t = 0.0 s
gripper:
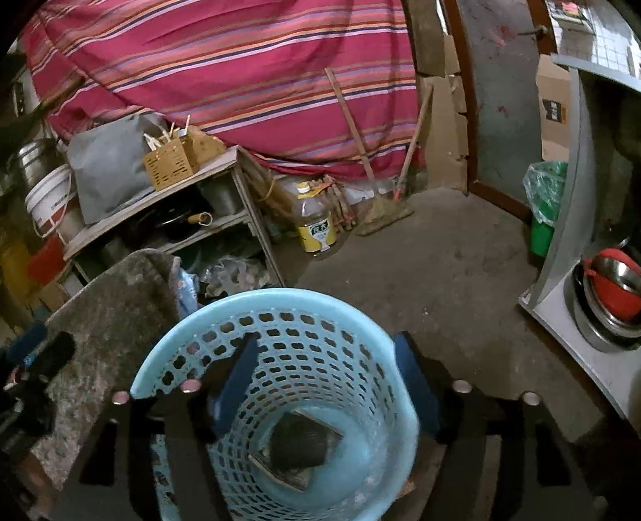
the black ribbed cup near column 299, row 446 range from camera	28 cm
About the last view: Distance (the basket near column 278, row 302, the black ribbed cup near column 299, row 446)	21 cm
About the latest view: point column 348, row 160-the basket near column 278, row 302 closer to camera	the basket near column 278, row 302
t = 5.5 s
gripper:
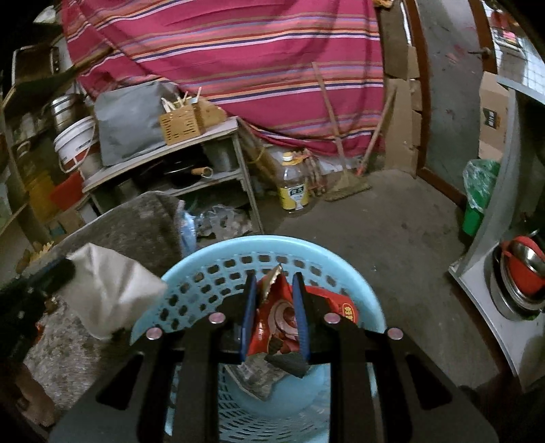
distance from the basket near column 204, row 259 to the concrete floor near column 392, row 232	94 cm
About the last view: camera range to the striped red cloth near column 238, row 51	80 cm
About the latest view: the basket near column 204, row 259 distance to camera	26 cm
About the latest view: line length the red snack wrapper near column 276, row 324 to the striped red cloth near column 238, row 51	118 cm
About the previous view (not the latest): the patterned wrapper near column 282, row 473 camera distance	26 cm
